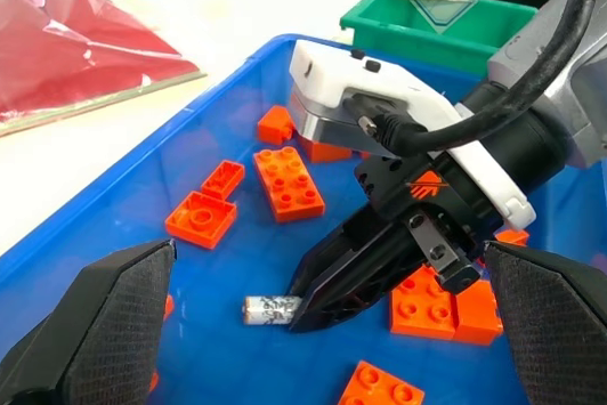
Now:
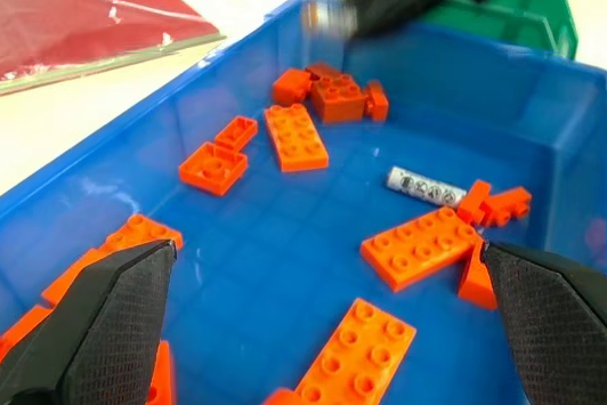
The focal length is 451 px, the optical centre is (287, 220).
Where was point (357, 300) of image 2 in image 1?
[361, 363]
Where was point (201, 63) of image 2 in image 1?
[185, 111]
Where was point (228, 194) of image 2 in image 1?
[219, 247]
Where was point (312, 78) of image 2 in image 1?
hidden
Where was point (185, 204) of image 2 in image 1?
hidden
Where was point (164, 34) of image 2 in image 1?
[143, 76]
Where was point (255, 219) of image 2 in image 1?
[247, 274]
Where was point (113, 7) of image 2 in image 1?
[88, 49]
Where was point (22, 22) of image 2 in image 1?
out of view
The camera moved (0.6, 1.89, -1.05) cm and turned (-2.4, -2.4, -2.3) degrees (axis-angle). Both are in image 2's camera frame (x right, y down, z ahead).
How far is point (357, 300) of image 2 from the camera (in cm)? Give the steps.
Match in image 1: (361, 363)
Lens distortion: small
With the camera's turn undone = (361, 363) rotated by (2.4, 2.4, 2.3) degrees = (374, 347)
Disparity in y = 347 - 300 = 47 px
Pixels from centre = 347 - 220 = 127 px
Depth = (focal length * move down - pixels from centre * move ahead) / disparity = (451 * 1.89 - 127 * (-1.05)) / 47 = (852.39 - (-133.35)) / 47 = 985.74 / 47 = 21.0 cm
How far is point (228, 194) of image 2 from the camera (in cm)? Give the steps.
Match in image 1: (219, 247)
Lens distortion: small
With the camera's turn undone = (219, 247) rotated by (2.4, 2.4, 2.3) degrees = (238, 226)
Disparity in y = 226 - 194 = 32 px
Pixels from centre = 226 - 220 = 6 px
Depth = (focal length * move down - pixels from centre * move ahead) / disparity = (451 * 1.89 - 6 * (-1.05)) / 32 = (852.39 - (-6.3)) / 32 = 858.69 / 32 = 26.8 cm
